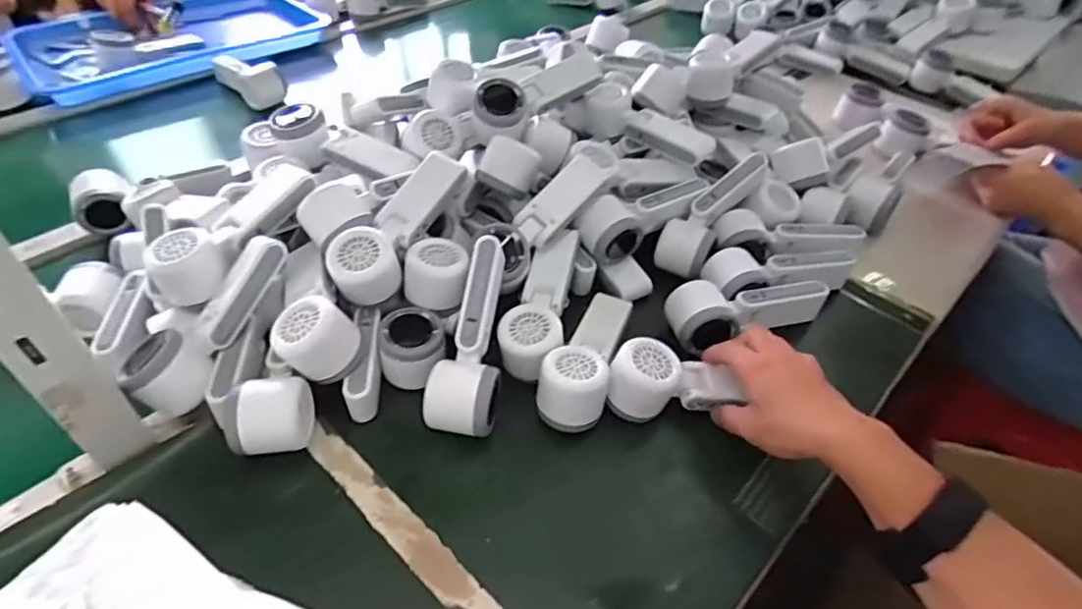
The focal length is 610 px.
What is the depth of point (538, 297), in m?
0.56
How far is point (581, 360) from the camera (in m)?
0.54
